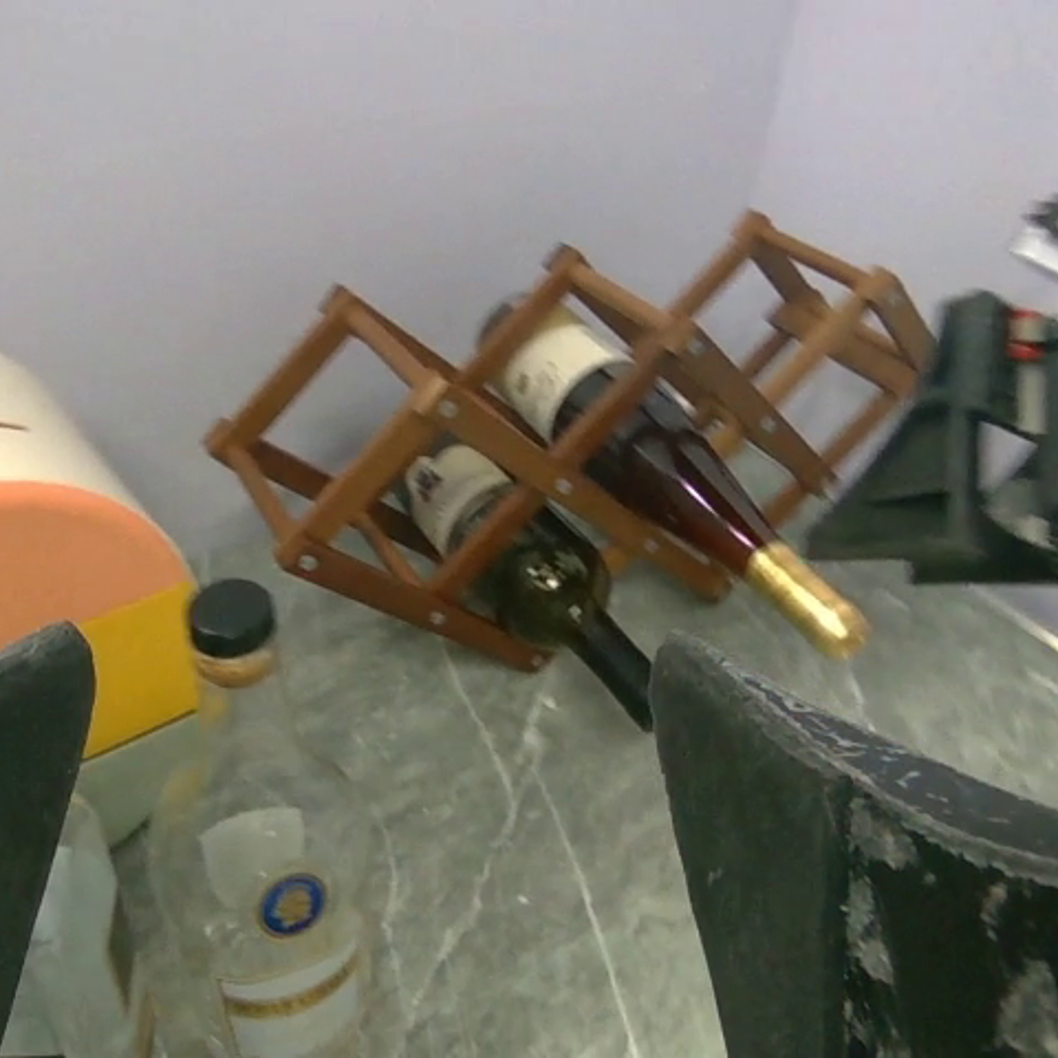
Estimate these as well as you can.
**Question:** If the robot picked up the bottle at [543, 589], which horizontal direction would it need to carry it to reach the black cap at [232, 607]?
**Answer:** left

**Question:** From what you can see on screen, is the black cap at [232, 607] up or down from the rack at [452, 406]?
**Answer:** down

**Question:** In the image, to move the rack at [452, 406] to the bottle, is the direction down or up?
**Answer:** down

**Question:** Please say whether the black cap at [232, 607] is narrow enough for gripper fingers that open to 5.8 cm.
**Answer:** yes

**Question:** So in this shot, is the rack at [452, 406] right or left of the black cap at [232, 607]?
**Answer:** right

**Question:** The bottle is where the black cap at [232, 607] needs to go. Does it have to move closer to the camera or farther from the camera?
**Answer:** farther

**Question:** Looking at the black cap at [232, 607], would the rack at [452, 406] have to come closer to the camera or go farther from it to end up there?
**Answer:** closer

